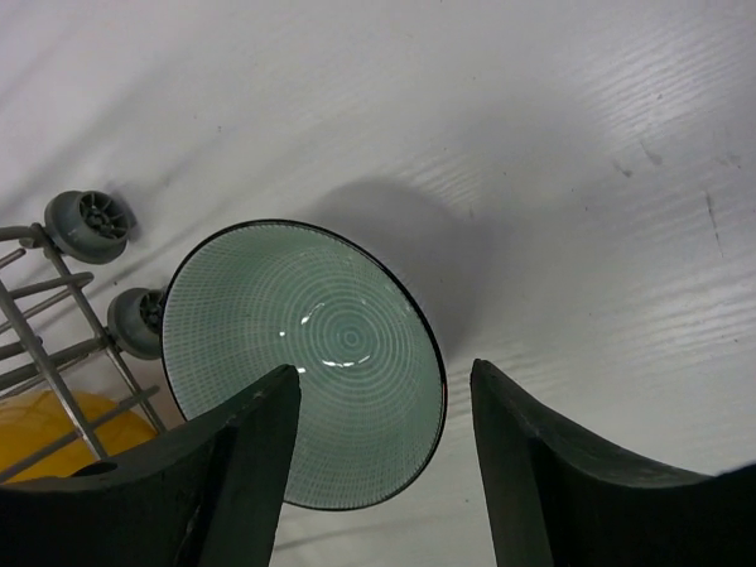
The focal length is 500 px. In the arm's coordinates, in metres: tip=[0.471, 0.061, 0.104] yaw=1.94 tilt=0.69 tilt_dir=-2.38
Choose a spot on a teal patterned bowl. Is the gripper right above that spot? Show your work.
Teal patterned bowl: pixel (266, 296)
Going straight down, the gripper lands at: (439, 312)
Error right in the picture ≈ -0.067 m
Error up in the picture ≈ 0.009 m
Picture right, in the arm's axes = (cos(yaw), sin(yaw)) = (cos(1.94), sin(1.94)) = (-0.361, 0.933)
Picture up, in the arm's axes = (-sin(yaw), cos(yaw)) = (-0.933, -0.361)
Move = error right × picture right + error up × picture up = -0.067 × (-0.361, 0.933) + 0.009 × (-0.933, -0.361) = (0.016, -0.066) m
Goal = tip + move = (0.471, 0.061) + (0.016, -0.066) = (0.487, -0.005) m
Length of the move = √(0.016² + (-0.066)²) = 0.068 m
Lined up (within 0.02 m)? 0.068 ≥ 0.02, so no
